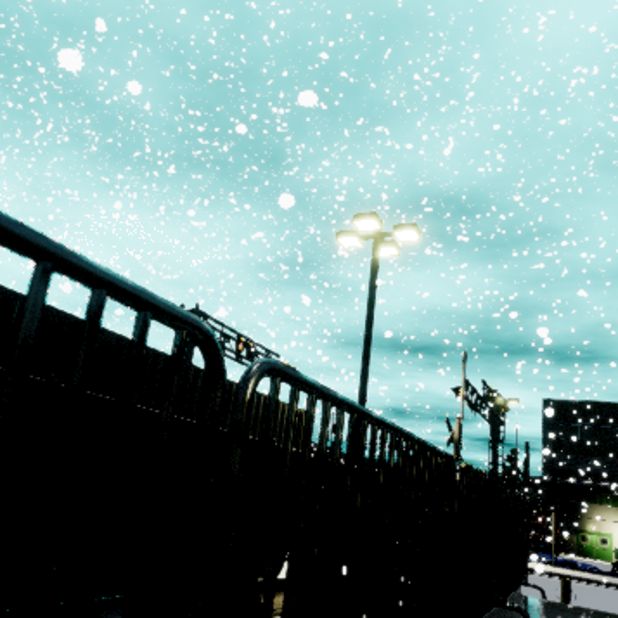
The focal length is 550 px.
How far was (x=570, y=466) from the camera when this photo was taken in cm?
5664

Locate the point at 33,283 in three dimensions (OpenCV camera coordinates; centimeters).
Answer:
(-35, -3, 67)

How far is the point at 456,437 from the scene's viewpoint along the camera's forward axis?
17.8m

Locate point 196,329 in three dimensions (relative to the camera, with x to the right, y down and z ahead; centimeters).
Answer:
(-20, 4, 94)

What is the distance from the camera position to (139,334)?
827 millimetres

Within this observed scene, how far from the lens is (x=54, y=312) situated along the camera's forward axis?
7290 millimetres

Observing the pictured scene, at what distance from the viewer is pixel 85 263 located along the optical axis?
727 millimetres

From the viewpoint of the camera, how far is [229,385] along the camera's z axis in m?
10.9

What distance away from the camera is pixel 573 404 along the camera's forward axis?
58.5 m

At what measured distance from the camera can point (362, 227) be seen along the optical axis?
53.3ft

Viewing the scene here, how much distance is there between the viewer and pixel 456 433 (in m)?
17.9

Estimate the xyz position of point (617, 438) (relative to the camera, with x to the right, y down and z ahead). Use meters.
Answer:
(29.79, 12.91, 55.97)
